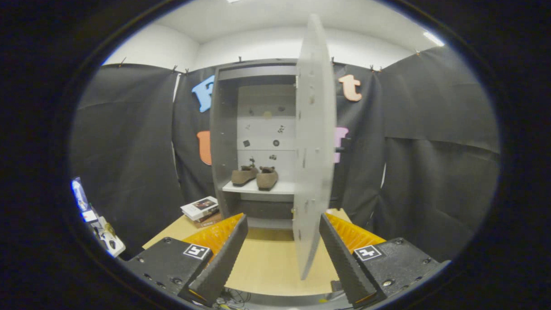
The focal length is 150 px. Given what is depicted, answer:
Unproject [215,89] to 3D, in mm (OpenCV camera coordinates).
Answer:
(-255, -320, 532)

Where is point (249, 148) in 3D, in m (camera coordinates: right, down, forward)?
(-0.130, -0.036, 0.740)

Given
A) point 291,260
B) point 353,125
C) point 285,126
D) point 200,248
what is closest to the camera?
point 200,248

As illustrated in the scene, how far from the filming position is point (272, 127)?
2.347ft

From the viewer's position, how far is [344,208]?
3.554 feet

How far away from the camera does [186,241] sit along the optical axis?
80 millimetres

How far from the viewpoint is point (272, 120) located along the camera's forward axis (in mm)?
711

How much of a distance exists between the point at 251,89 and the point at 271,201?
698 mm

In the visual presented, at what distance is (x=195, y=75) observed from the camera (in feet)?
3.50

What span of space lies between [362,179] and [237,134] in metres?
1.00

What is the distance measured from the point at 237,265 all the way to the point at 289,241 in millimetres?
300

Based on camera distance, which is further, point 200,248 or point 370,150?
point 370,150

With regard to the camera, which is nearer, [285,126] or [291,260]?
[291,260]

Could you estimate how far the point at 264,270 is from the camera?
1.313ft

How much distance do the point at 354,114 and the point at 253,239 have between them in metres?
1.15

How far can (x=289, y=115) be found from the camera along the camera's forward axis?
0.70 m

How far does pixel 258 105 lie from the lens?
70.7cm
